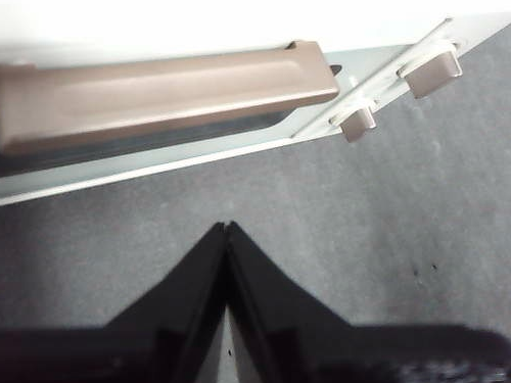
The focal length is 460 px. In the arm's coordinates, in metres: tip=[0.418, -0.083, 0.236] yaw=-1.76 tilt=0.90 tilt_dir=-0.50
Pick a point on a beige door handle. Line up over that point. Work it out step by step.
Beige door handle: pixel (52, 107)
Going straight down, the gripper lands at: (110, 335)
Gap right in the image ≈ -0.051 m
Gap up in the image ≈ 0.050 m
Image right, in the arm's axes = (cos(yaw), sin(yaw)) = (cos(-1.76), sin(-1.76)) = (-0.188, -0.982)
Image up, in the arm's axes = (-sin(yaw), cos(yaw)) = (0.982, -0.188)
Move = gap right × image right + gap up × image up = -0.051 × (-0.188, -0.982) + 0.050 × (0.982, -0.188) = (0.059, 0.041) m
Goal = tip + move = (0.418, -0.083) + (0.059, 0.041) = (0.477, -0.042) m
Distance to move = √(0.059² + 0.041²) = 0.072 m
Lined up before moving (within 0.02 m)? 0.072 ≥ 0.02, so no
